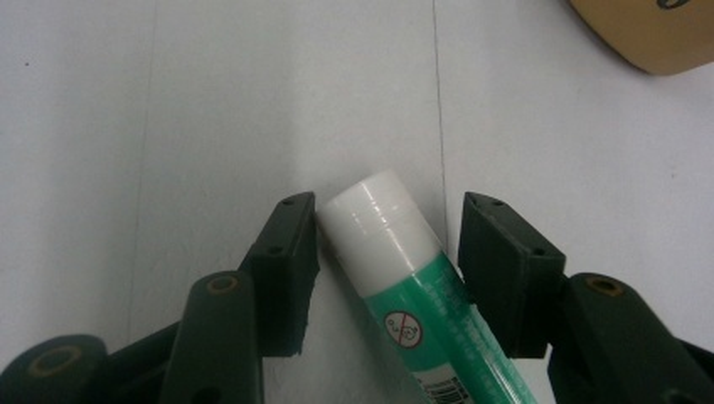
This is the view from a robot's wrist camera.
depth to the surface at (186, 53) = 4.4in
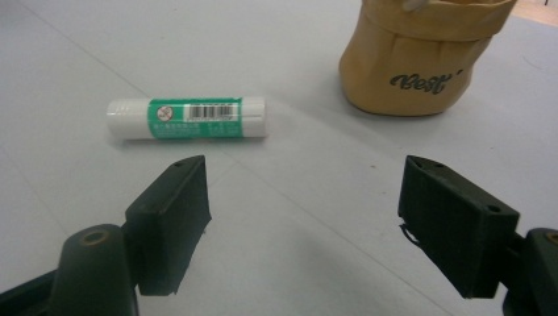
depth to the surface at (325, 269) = 5.5in
